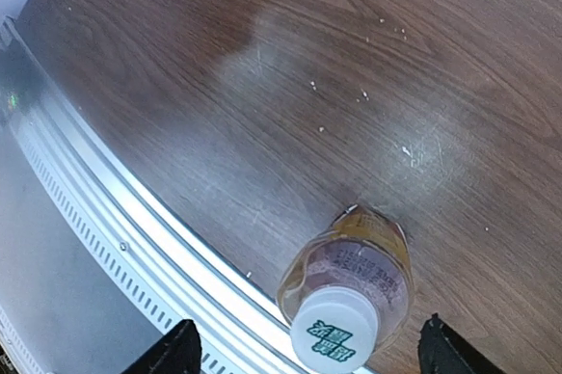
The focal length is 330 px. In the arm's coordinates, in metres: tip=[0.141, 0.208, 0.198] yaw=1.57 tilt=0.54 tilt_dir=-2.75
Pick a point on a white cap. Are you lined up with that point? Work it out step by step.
White cap: pixel (334, 325)
Spot straight below the gripper: (312, 336)
Gap right in the picture ≈ 0.007 m
Gap up in the picture ≈ 0.004 m
Picture right, in the arm's axes = (cos(yaw), sin(yaw)) = (cos(1.57), sin(1.57)) = (0.001, 1.000)
Picture up, in the arm's axes = (-sin(yaw), cos(yaw)) = (-1.000, 0.001)
Move = gap right × picture right + gap up × picture up = 0.007 × (0.001, 1.000) + 0.004 × (-1.000, 0.001) = (-0.004, 0.007) m
Goal = tip + move = (0.141, 0.208) + (-0.004, 0.007) = (0.137, 0.215) m
Length of the move = √((-0.004)² + 0.007²) = 0.008 m
Lined up (within 0.02 m)? 0.008 < 0.02, so yes
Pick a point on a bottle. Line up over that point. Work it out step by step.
Bottle: pixel (345, 291)
Spot straight below the gripper: (312, 336)
Gap right in the picture ≈ 0.010 m
Gap up in the picture ≈ 0.014 m
Picture right, in the arm's axes = (cos(yaw), sin(yaw)) = (cos(1.57), sin(1.57)) = (0.001, 1.000)
Picture up, in the arm's axes = (-sin(yaw), cos(yaw)) = (-1.000, 0.001)
Move = gap right × picture right + gap up × picture up = 0.010 × (0.001, 1.000) + 0.014 × (-1.000, 0.001) = (-0.014, 0.010) m
Goal = tip + move = (0.141, 0.208) + (-0.014, 0.010) = (0.127, 0.218) m
Length of the move = √((-0.014)² + 0.010²) = 0.017 m
Lined up to begin with (within 0.02 m)? 0.017 < 0.02, so yes
